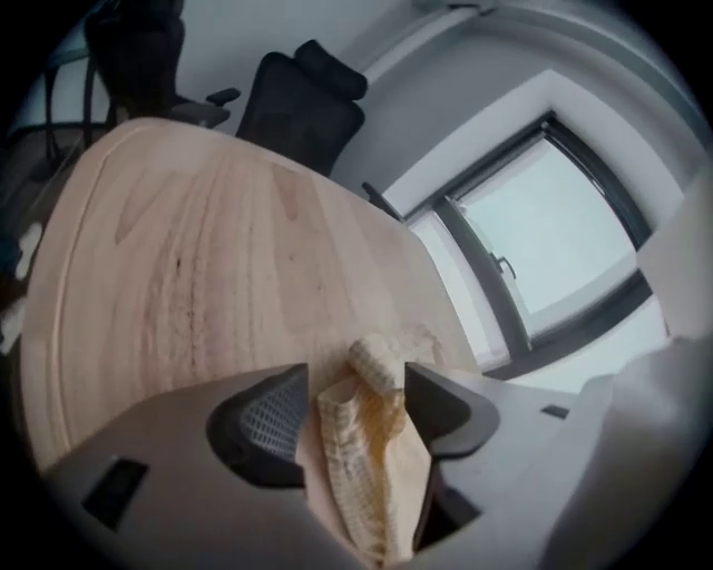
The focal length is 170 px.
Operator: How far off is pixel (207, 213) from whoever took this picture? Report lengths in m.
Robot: approximately 0.104 metres
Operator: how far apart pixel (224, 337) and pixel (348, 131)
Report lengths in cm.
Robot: approximately 90.7 centimetres
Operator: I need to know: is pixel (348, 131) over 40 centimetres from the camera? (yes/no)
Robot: yes
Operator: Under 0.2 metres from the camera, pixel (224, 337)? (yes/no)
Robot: yes
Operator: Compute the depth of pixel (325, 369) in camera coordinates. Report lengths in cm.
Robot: approximately 11.8 centimetres
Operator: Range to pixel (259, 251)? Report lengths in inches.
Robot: approximately 5.0 inches
